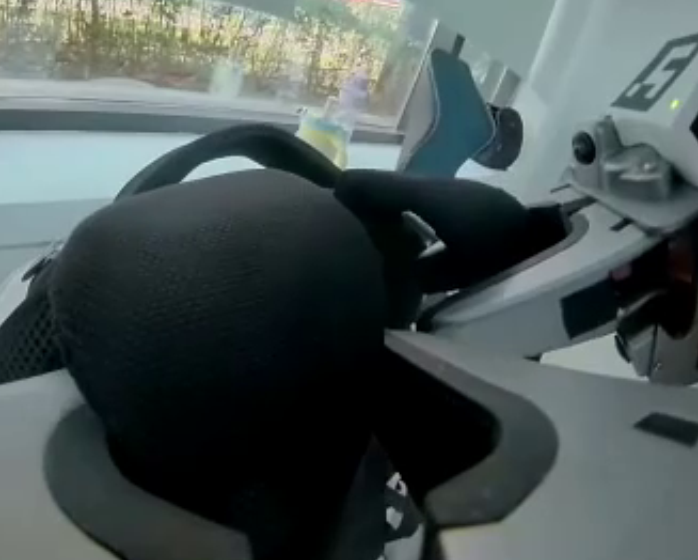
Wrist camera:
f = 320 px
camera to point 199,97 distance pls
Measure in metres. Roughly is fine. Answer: 0.83 m, roughly.
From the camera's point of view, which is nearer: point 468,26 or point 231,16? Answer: point 231,16
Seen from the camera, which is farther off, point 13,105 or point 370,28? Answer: Point 370,28 is more distant.
